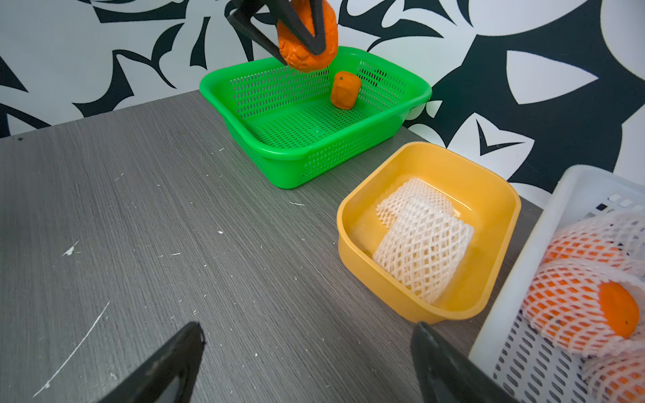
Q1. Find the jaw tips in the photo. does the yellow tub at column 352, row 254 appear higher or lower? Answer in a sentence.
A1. In the photo, the yellow tub at column 352, row 254 appears higher than the jaw tips.

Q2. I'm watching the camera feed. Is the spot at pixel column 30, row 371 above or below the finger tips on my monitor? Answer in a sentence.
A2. In the shot, the spot at pixel column 30, row 371 is below the finger tips.

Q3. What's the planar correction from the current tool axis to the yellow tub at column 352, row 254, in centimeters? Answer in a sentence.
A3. Aligning the claw with the yellow tub at column 352, row 254 in the gripper's own frame takes 4.3 cm to the right and 6.3 cm down.

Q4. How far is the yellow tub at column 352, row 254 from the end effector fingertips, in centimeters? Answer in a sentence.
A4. The distance separating the yellow tub at column 352, row 254 from the fingertips is 14.8 cm.

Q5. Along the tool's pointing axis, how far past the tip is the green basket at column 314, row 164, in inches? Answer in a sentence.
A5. The forward offset of the green basket at column 314, row 164 from the gripper's fingertips along the tool axis is 10.1 in.

